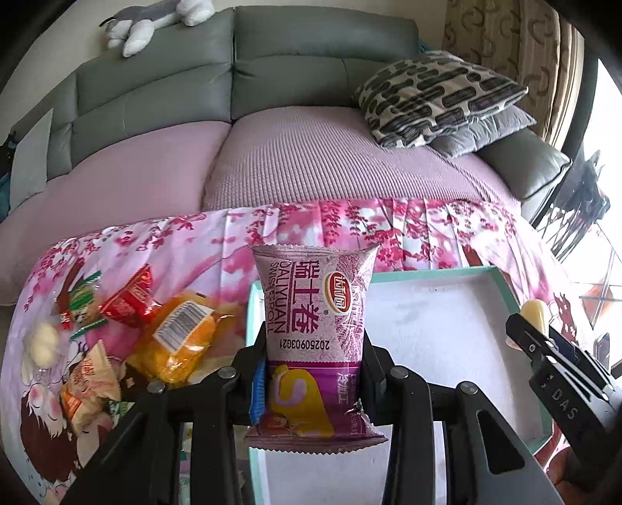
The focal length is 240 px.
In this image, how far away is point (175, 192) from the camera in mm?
385

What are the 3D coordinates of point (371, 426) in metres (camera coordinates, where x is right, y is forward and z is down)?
(0.024, 0.077, 0.063)

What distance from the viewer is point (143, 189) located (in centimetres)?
38.1

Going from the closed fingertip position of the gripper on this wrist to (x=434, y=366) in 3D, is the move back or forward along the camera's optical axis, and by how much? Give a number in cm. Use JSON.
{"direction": "forward", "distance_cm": 6.0}

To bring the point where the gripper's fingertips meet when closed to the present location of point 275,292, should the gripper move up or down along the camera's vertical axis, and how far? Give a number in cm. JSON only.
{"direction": "up", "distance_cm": 2.5}

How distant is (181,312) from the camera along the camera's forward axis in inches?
6.68

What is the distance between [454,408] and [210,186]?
46.8 cm

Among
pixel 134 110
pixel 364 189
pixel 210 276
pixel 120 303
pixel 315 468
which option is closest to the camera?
pixel 315 468

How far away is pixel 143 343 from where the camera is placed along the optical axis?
0.152m

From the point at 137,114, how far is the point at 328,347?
3.193ft

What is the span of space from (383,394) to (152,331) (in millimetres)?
173

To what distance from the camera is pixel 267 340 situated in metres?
0.091

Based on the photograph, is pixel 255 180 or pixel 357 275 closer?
pixel 357 275

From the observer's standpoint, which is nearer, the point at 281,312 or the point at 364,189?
the point at 281,312

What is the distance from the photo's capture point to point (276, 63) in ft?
1.960

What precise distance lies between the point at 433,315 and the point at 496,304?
3.98 inches

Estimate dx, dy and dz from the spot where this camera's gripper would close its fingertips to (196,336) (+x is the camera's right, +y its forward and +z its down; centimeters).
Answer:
(-9.1, 4.1, 2.1)

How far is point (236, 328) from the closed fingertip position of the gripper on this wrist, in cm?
10.9

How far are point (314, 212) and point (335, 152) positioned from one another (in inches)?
7.48

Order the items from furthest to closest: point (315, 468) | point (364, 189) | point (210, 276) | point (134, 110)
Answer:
1. point (134, 110)
2. point (364, 189)
3. point (210, 276)
4. point (315, 468)

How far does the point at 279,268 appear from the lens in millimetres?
98

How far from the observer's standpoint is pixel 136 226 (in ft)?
0.977

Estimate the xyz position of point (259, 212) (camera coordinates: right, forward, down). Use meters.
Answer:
(-0.070, 0.321, -0.077)

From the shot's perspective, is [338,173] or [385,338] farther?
[338,173]

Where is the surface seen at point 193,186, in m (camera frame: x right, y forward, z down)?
(-0.231, 0.414, -0.160)

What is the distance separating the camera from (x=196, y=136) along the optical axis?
1.831ft

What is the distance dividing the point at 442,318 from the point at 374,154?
342mm
